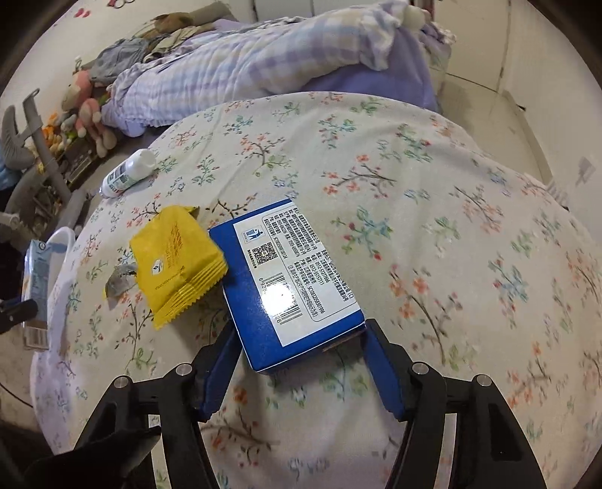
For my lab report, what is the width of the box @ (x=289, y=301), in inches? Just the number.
2.1
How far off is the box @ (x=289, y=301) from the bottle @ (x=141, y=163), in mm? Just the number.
250
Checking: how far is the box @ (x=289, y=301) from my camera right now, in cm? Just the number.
10.6
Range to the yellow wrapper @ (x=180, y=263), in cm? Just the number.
12.2
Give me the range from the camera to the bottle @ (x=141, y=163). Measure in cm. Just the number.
20.6
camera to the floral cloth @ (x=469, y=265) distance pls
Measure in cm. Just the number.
13.5
